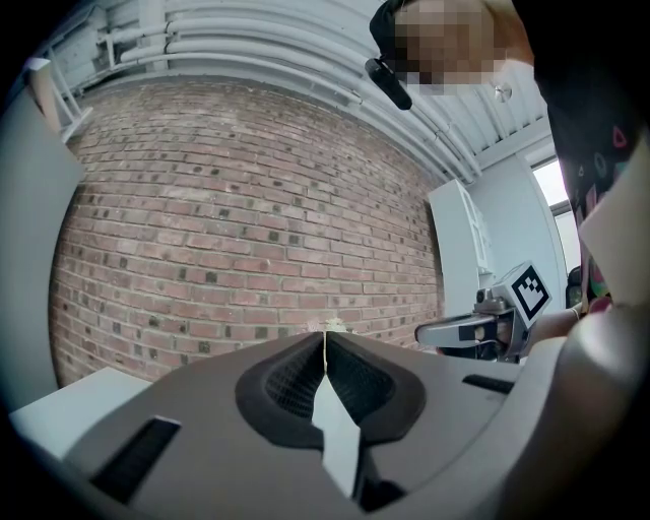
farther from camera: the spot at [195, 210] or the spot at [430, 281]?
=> The spot at [430, 281].
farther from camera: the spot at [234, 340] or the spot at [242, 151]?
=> The spot at [242, 151].
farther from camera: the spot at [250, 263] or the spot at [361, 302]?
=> The spot at [361, 302].
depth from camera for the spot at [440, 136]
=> About 109.9 cm.
